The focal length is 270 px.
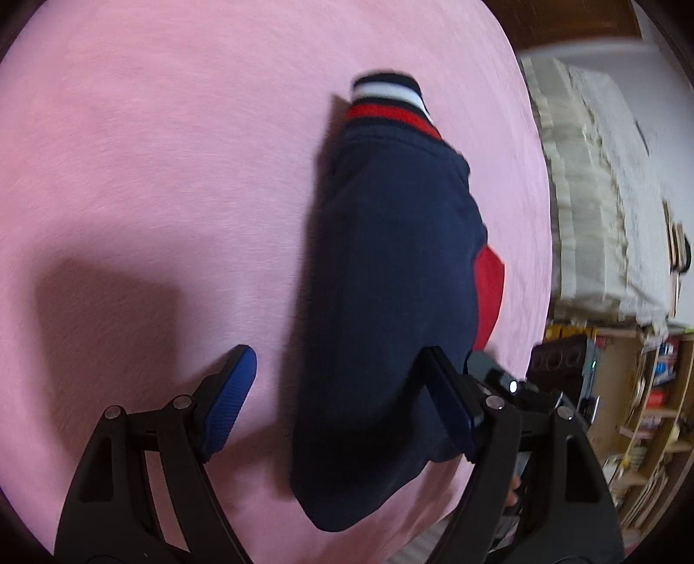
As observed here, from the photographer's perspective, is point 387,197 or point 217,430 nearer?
point 217,430

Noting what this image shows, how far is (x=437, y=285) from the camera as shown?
0.408 feet

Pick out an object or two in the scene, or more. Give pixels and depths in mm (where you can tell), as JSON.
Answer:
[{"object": "shelf", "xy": [642, 412]}, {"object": "folded garment", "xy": [390, 277], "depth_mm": 116}, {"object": "blanket", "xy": [152, 173], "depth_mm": 83}]

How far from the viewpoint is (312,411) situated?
4.56 inches

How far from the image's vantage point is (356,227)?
11.8 cm

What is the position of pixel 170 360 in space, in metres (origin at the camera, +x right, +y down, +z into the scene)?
(-0.074, 0.035, 0.091)

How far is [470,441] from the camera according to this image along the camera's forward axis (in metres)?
0.066

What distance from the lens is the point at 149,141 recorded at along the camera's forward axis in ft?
0.261

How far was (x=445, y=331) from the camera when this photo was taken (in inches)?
4.90

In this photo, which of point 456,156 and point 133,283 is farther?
point 456,156

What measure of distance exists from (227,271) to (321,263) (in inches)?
1.76

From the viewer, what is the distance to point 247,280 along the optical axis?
0.372 feet

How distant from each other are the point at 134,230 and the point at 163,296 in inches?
1.19

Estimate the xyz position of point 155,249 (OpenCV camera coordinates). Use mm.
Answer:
(-77, -12, 87)

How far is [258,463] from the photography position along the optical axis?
0.118 metres

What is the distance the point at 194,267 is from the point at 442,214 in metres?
0.120

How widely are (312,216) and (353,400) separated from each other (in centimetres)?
9.1
